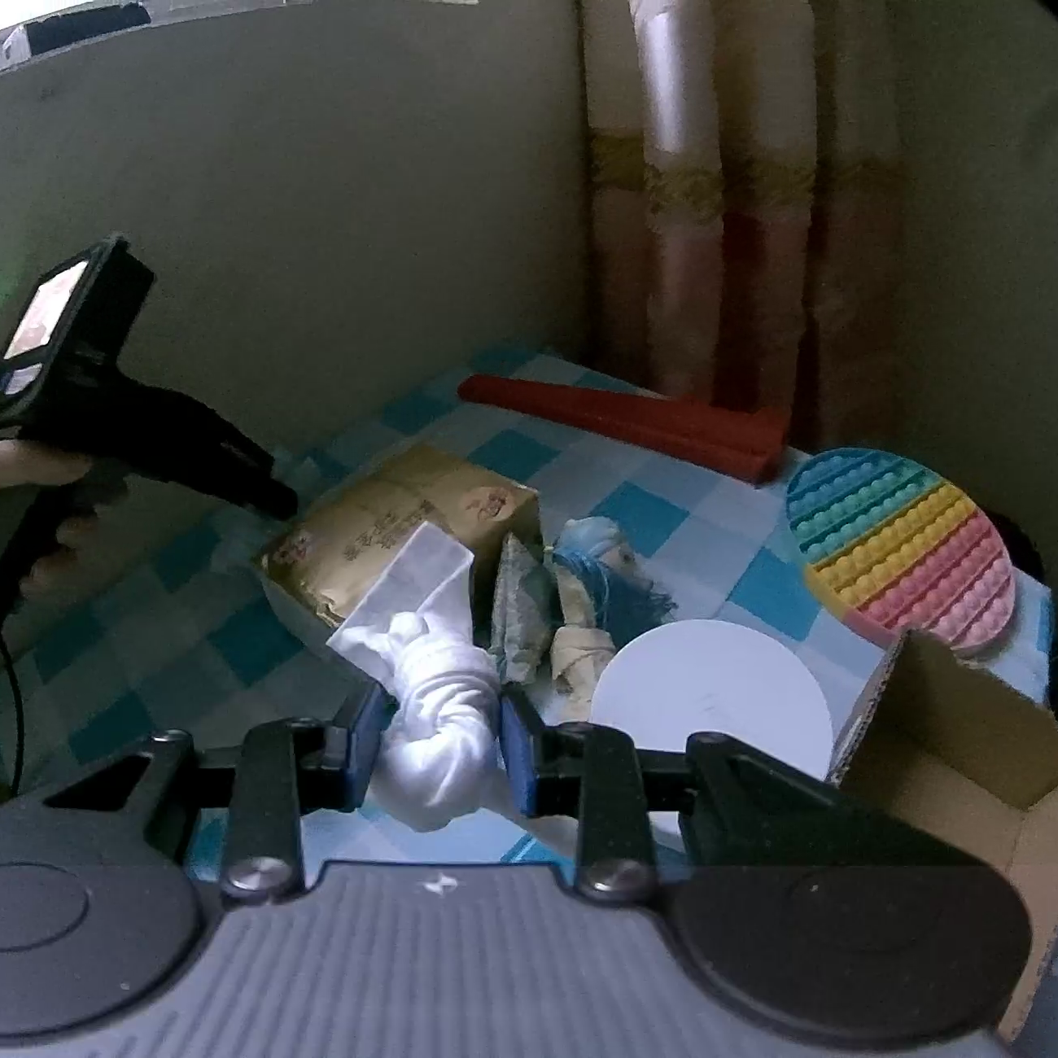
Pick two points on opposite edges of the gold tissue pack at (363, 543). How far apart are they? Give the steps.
Actual size ≈ 15.0 cm
Endpoints: (258, 555), (539, 525)
Apparent size = √((539 − 258)² + (555 − 525)²) = 283 px
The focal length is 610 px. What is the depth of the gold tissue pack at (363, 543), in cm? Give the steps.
Distance from the camera = focal length × actual size ÷ apparent size = 610 × 15.0 ÷ 283 = 32.3 cm
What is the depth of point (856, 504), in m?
0.348
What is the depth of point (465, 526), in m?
0.303
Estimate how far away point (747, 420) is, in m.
0.406
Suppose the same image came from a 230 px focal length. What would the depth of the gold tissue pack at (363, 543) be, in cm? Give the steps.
Distance from the camera = focal length × actual size ÷ apparent size = 230 × 15.0 ÷ 283 = 12.2 cm
